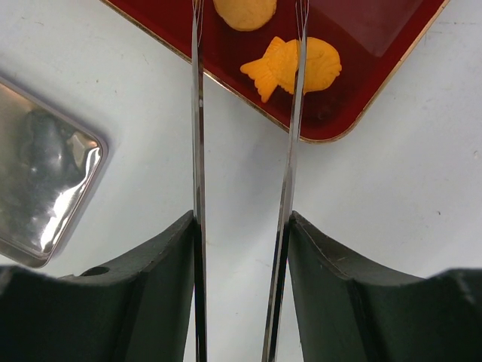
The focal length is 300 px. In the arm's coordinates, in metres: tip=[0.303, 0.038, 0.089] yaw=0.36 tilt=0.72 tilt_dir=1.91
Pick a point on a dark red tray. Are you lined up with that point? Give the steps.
Dark red tray: pixel (373, 34)
Going straight down, the gripper lands at: (241, 188)
Gap right in the picture ≈ 0.091 m
Gap up in the picture ≈ 0.107 m
Picture right, in the arm's axes = (cos(yaw), sin(yaw)) = (cos(0.36), sin(0.36)) = (0.936, 0.352)
Picture up, in the arm's axes = (-sin(yaw), cos(yaw)) = (-0.352, 0.936)
Move = gap right × picture right + gap up × picture up = 0.091 × (0.936, 0.352) + 0.107 × (-0.352, 0.936) = (0.048, 0.132) m
New position = tip + move = (0.303, 0.038) + (0.048, 0.132) = (0.351, 0.170) m
Length of the move = √(0.048² + 0.132²) = 0.140 m
Lined up (within 0.02 m)? 0.140 ≥ 0.02, so no
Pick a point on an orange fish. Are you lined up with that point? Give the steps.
Orange fish: pixel (273, 71)
Going straight down, the gripper lands at: (241, 188)
Gap right in the picture ≈ 0.022 m
Gap up in the picture ≈ 0.080 m
Picture right, in the arm's axes = (cos(yaw), sin(yaw)) = (cos(0.36), sin(0.36)) = (0.936, 0.352)
Picture up, in the arm's axes = (-sin(yaw), cos(yaw)) = (-0.352, 0.936)
Move = gap right × picture right + gap up × picture up = 0.022 × (0.936, 0.352) + 0.080 × (-0.352, 0.936) = (-0.008, 0.083) m
New position = tip + move = (0.303, 0.038) + (-0.008, 0.083) = (0.295, 0.121) m
Length of the move = √((-0.008)² + 0.083²) = 0.083 m
Lined up (within 0.02 m)? 0.083 ≥ 0.02, so no
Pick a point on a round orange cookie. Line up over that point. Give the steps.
Round orange cookie: pixel (245, 15)
Going straight down, the gripper lands at: (241, 188)
Gap right in the picture ≈ 0.003 m
Gap up in the picture ≈ 0.115 m
Picture right, in the arm's axes = (cos(yaw), sin(yaw)) = (cos(0.36), sin(0.36)) = (0.936, 0.352)
Picture up, in the arm's axes = (-sin(yaw), cos(yaw)) = (-0.352, 0.936)
Move = gap right × picture right + gap up × picture up = 0.003 × (0.936, 0.352) + 0.115 × (-0.352, 0.936) = (-0.038, 0.109) m
New position = tip + move = (0.303, 0.038) + (-0.038, 0.109) = (0.265, 0.147) m
Length of the move = √((-0.038)² + 0.109²) = 0.115 m
Lined up before the move (within 0.02 m)? 0.115 ≥ 0.02, so no
